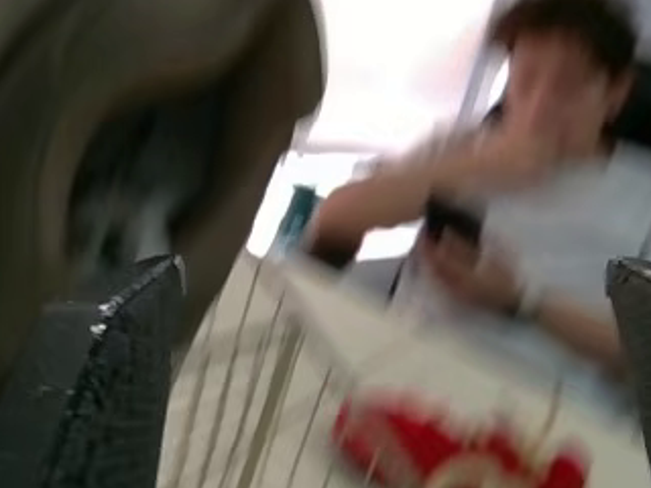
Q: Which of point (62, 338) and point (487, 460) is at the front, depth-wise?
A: Point (62, 338).
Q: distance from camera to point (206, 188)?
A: 6.9 inches.
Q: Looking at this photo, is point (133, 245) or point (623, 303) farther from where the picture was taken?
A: Point (133, 245).
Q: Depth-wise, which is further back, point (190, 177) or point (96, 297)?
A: Point (190, 177).
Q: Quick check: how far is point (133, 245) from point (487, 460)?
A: 15.2 inches.
